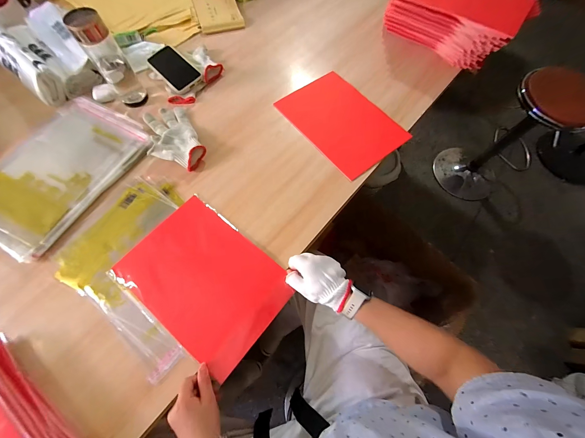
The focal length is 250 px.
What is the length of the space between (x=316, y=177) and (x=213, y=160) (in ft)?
0.786

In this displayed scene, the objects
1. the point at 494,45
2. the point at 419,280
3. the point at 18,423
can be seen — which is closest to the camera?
the point at 18,423

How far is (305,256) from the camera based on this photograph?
45.6 centimetres

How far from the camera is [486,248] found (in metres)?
1.179

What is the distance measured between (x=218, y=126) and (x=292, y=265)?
1.282 feet

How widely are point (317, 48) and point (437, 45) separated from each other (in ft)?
1.095

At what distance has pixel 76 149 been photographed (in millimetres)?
565

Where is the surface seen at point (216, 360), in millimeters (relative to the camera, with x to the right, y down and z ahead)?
(-126, 238, 416)

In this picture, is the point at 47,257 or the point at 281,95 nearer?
the point at 47,257

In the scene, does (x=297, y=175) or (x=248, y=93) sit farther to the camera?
(x=248, y=93)

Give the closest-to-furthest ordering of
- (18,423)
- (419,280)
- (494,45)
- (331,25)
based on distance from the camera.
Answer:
1. (18,423)
2. (494,45)
3. (331,25)
4. (419,280)

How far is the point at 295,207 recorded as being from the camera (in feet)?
1.749

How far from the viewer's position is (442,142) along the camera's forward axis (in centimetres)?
157.9

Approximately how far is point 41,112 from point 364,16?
0.964m

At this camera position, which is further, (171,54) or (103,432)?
(171,54)

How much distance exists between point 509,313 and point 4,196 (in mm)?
1832

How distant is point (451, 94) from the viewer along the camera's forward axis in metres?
1.525

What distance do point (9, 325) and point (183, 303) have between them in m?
0.287

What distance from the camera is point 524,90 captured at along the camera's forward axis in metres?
1.060

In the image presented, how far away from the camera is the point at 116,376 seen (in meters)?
0.401

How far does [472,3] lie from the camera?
0.592 meters

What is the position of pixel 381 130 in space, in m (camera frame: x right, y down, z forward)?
(0.225, -0.223, 0.629)

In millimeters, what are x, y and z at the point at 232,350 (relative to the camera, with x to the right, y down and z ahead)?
(-102, 224, 423)
